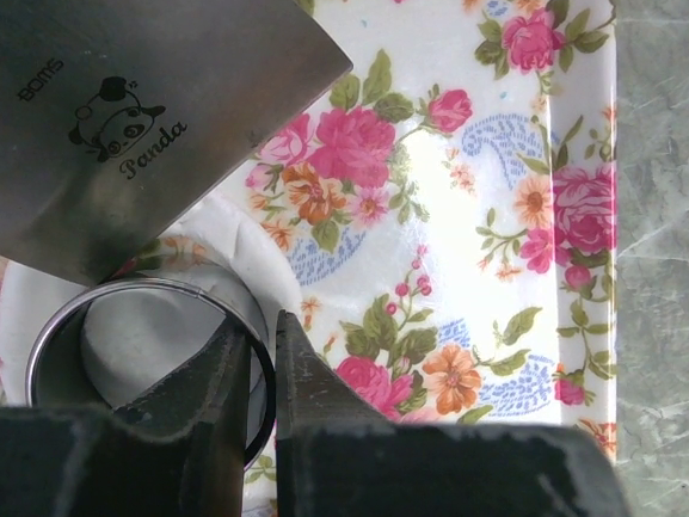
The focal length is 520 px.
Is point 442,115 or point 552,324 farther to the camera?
point 552,324

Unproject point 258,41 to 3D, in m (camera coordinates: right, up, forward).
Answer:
(-0.017, 0.043, 0.101)

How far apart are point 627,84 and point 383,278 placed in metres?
0.099

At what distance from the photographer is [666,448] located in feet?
0.704

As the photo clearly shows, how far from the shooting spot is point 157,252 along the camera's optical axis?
14.5 cm

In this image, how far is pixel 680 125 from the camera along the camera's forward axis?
0.592 feet

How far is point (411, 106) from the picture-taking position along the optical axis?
0.508 ft

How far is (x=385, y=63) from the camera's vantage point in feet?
0.493

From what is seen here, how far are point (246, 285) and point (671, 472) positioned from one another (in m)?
0.188

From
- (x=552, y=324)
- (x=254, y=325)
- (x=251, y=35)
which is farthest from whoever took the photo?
(x=552, y=324)

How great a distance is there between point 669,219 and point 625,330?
0.041m

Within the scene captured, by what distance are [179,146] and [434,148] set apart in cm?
8.0

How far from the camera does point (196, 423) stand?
0.068m

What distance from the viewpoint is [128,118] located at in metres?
0.100

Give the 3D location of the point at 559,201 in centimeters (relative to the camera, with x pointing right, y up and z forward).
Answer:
(6.8, 1.8, 17.2)

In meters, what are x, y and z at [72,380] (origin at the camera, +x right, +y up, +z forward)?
(-0.079, -0.035, 0.141)

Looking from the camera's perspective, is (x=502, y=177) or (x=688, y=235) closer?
(x=502, y=177)

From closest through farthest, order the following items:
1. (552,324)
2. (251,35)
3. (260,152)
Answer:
(251,35) → (260,152) → (552,324)

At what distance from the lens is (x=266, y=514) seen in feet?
0.185

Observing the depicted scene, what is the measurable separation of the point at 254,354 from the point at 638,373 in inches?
6.17

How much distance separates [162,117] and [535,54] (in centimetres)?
11.4

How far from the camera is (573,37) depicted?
0.154 metres

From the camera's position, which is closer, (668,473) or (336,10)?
(336,10)
